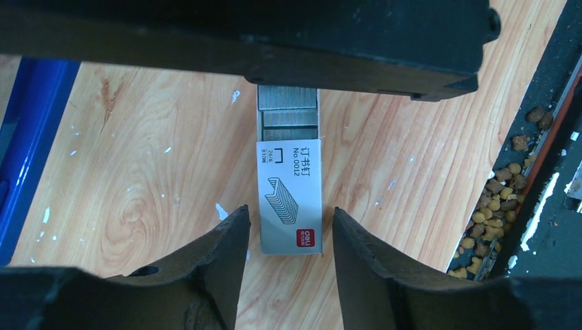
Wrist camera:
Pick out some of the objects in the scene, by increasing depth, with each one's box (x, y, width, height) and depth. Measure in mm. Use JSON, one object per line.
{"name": "brown kibble piece", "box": [509, 174, 18, 16], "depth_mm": 161}
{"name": "brown kibble piece", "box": [487, 219, 16, 9], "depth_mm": 163}
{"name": "brown kibble piece", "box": [478, 194, 13, 15], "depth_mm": 163}
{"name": "brown kibble piece", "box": [505, 210, 11, 13], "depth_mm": 163}
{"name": "brown kibble piece", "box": [500, 199, 18, 12], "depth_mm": 164}
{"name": "brown kibble piece", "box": [526, 106, 20, 16], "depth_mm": 164}
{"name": "brown kibble piece", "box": [537, 112, 17, 17], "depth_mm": 164}
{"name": "brown kibble piece", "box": [512, 135, 16, 16], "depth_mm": 164}
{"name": "brown kibble piece", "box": [507, 163, 15, 12], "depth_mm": 165}
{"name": "brown kibble piece", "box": [495, 168, 17, 14], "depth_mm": 165}
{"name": "brown kibble piece", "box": [486, 179, 19, 15], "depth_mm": 166}
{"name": "brown kibble piece", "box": [469, 223, 16, 16], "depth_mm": 166}
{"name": "brown kibble piece", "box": [475, 242, 16, 16], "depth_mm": 167}
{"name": "brown kibble piece", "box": [461, 237, 14, 12], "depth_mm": 168}

